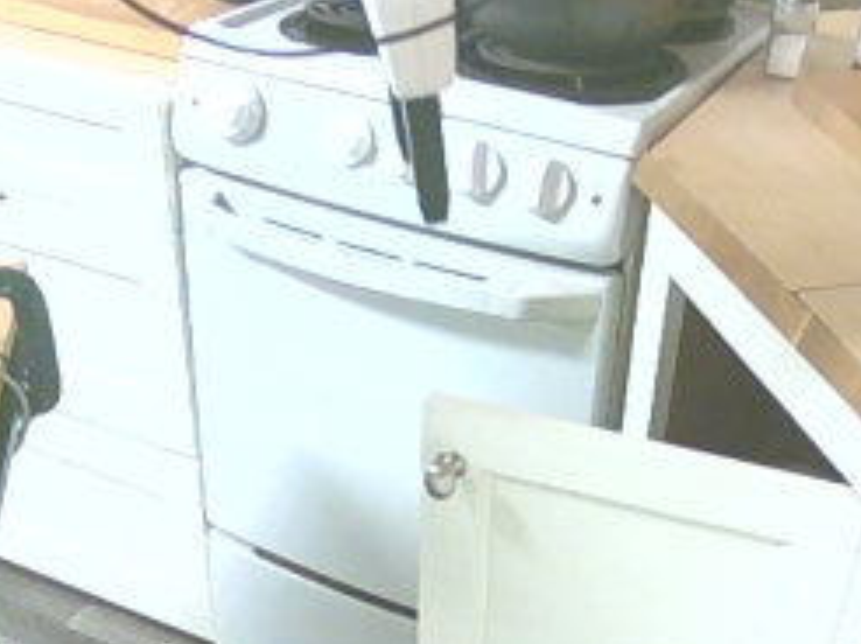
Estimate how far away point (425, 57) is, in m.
0.771
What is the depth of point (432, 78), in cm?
77.9
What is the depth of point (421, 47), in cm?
76.7
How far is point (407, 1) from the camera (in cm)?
75.4
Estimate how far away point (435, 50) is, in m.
0.769
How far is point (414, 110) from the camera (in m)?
0.829
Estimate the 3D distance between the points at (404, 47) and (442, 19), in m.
0.026
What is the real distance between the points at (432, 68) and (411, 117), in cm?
6.1
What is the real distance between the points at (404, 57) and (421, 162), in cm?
9.5
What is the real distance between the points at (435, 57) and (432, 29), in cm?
1.5
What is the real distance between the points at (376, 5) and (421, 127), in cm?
9.8
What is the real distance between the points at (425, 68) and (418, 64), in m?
0.004
